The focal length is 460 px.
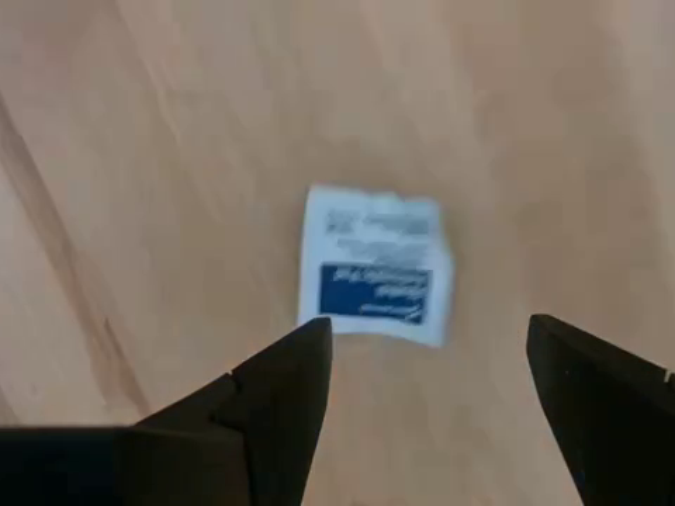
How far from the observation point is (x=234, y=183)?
153mm

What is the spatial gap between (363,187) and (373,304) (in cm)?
3.9

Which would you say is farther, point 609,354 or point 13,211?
point 13,211

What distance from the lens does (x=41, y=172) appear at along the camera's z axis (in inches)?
6.24

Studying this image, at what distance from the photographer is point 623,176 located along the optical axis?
13.9 centimetres

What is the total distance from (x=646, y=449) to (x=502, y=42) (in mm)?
121

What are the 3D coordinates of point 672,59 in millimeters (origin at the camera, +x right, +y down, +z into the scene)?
(105, -61, 132)

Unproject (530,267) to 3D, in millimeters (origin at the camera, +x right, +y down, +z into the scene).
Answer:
(65, 5, 146)

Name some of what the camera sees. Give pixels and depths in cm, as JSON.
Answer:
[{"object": "sachet", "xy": [373, 267], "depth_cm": 15.1}]

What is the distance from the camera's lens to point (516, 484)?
158 mm

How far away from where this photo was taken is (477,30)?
13.7 centimetres

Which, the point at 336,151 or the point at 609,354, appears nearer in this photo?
the point at 609,354

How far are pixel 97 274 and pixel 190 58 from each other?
0.256 feet

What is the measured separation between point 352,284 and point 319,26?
0.269 ft

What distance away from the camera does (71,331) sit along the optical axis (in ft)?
0.545

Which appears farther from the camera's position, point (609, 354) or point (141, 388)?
point (141, 388)

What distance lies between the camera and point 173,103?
0.151m

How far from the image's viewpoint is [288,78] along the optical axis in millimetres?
146
